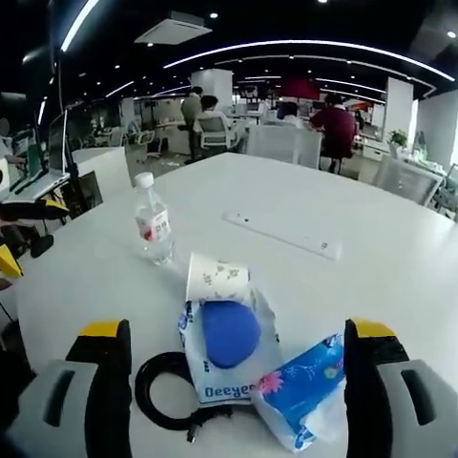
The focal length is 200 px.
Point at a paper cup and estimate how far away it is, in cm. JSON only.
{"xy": [214, 281], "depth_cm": 26.4}
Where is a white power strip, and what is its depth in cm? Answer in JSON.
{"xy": [295, 236], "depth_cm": 46.1}
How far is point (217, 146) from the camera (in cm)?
273.4
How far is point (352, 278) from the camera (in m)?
0.34
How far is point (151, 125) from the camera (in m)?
4.70
